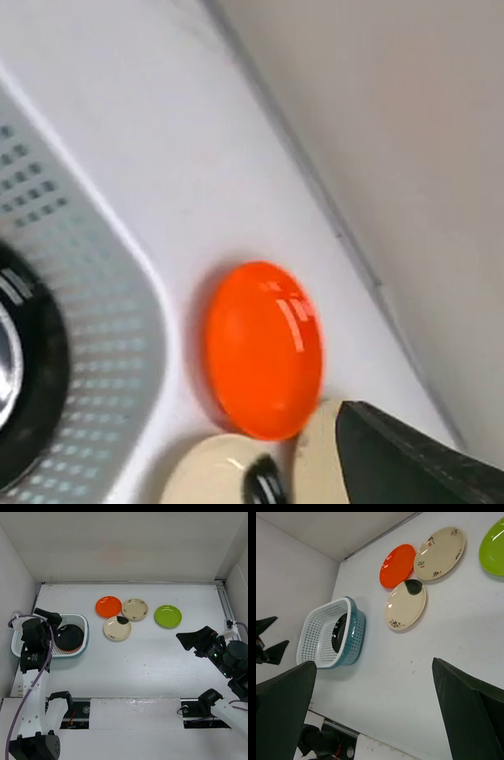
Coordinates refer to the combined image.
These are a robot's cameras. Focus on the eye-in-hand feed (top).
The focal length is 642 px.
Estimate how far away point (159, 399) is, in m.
0.355
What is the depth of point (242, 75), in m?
0.577
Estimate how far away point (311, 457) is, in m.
0.577
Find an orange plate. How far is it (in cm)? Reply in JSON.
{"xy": [266, 347], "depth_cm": 54.6}
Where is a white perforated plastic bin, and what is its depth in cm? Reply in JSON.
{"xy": [109, 252], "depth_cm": 36.6}
